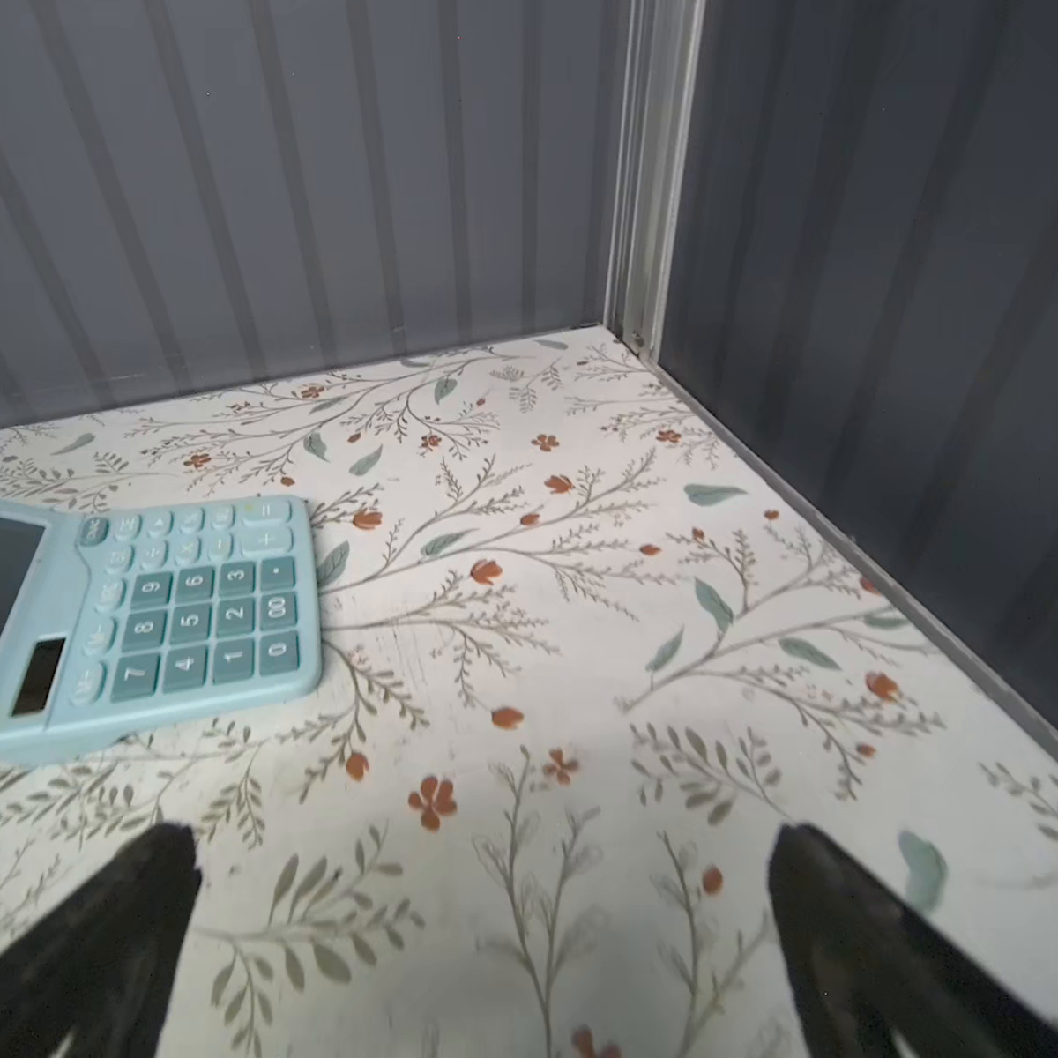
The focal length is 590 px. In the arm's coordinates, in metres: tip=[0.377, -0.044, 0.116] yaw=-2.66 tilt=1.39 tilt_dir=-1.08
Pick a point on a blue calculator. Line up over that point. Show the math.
Blue calculator: at (83, 629)
Spot straight below the gripper: (493, 1050)
Error right in the picture ≈ -0.160 m
Error up in the picture ≈ 0.120 m
Picture right, in the arm's axes = (cos(yaw), sin(yaw)) = (cos(-2.66), sin(-2.66)) = (-0.886, -0.463)
Picture up, in the arm's axes = (-sin(yaw), cos(yaw)) = (0.463, -0.886)
Move = error right × picture right + error up × picture up = -0.160 × (-0.886, -0.463) + 0.120 × (0.463, -0.886) = (0.197, -0.032) m
New position = tip + move = (0.377, -0.044) + (0.197, -0.032) = (0.574, -0.076) m
Distance to move = √(0.197² + (-0.032)²) = 0.200 m
Lined up to begin with (within 0.02 m)? 0.200 ≥ 0.02, so no
